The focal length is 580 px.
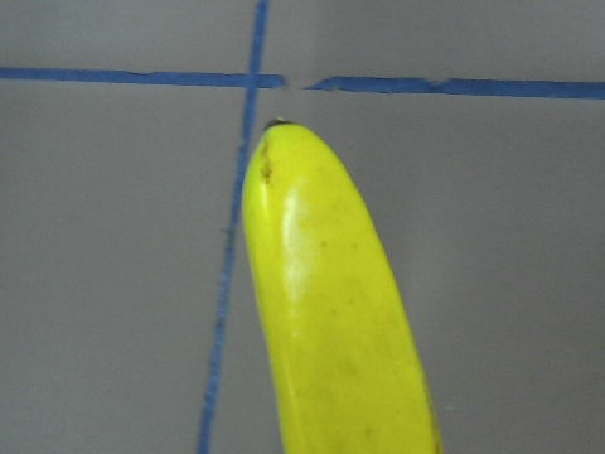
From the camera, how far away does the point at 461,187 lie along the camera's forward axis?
1.177 feet

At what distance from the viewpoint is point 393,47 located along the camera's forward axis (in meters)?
0.386

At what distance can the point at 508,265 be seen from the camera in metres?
0.343

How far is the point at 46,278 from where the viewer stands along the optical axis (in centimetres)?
48.9

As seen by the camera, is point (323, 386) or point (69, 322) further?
point (69, 322)

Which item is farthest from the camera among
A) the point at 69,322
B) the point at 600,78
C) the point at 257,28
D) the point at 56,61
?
the point at 56,61

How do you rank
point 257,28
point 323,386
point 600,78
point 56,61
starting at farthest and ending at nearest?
point 56,61 → point 257,28 → point 600,78 → point 323,386

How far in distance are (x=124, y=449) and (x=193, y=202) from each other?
194mm

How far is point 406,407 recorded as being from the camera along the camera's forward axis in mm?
128

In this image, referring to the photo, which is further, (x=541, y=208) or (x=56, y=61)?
(x=56, y=61)

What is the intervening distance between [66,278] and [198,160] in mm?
152

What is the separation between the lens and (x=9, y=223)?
0.511m

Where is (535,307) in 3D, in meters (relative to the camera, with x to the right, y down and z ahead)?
(0.136, 0.047, 0.335)

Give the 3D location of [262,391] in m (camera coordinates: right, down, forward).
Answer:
(-0.027, 0.113, 0.400)

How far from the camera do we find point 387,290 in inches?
5.44

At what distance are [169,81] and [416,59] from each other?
0.634 feet

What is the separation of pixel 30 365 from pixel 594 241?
0.434 meters

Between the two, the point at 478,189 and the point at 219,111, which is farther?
the point at 219,111

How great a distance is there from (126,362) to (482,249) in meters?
0.277

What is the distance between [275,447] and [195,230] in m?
0.164

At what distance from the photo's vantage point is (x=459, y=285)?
354mm

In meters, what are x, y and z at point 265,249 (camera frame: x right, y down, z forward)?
(-0.009, 0.005, 0.140)

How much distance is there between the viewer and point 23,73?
52.1 centimetres
